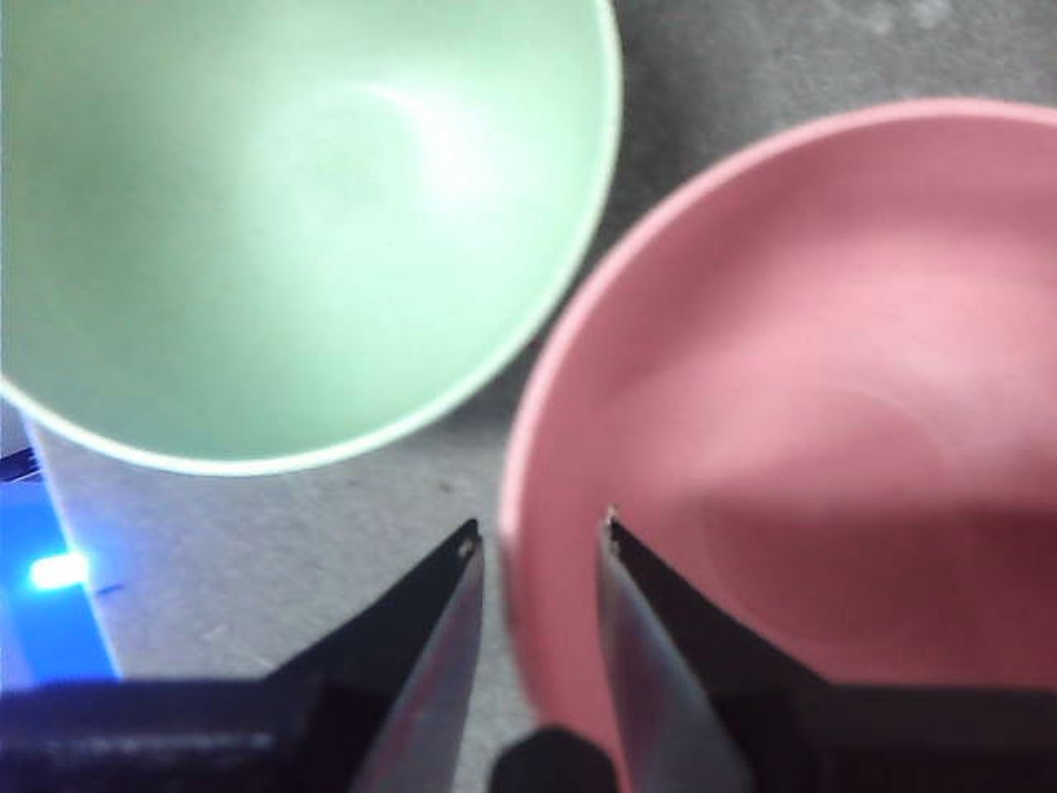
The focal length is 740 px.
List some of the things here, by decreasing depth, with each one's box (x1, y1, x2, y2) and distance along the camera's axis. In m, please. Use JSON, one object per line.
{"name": "light green bowl", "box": [2, 0, 621, 474], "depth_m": 0.215}
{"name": "pink bowl", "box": [500, 99, 1057, 750], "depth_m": 0.195}

